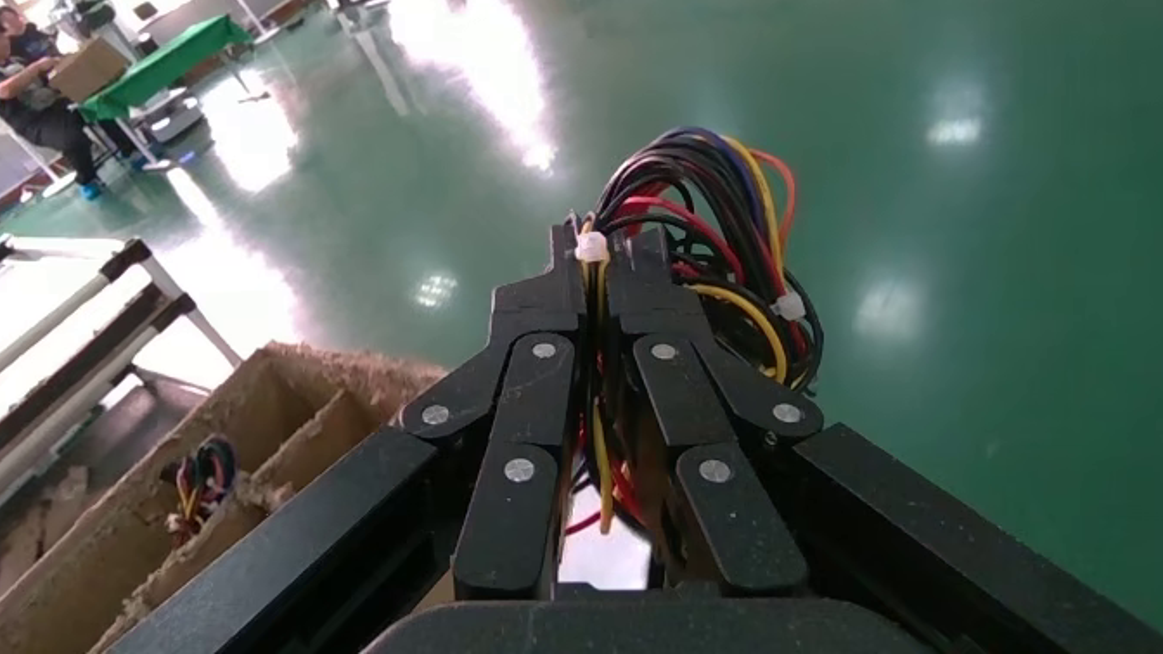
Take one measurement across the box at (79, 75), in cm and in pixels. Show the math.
Physical span: about 43.7 cm
Edge pixels: (59, 90), (115, 50)
Span in pixels = sqrt((115 - 59)^2 + (90 - 50)^2) = 69 px
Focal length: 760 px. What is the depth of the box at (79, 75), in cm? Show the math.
Depth = focal length * physical span / span in pixels = 760 * 43.7 / 69 = 481.3 cm
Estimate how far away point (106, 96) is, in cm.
495.5
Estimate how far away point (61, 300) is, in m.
1.165
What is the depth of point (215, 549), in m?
0.483
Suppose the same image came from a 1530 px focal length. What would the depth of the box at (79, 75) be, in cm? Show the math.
Depth = focal length * physical span / span in pixels = 1530 * 43.7 / 69 = 969.0 cm
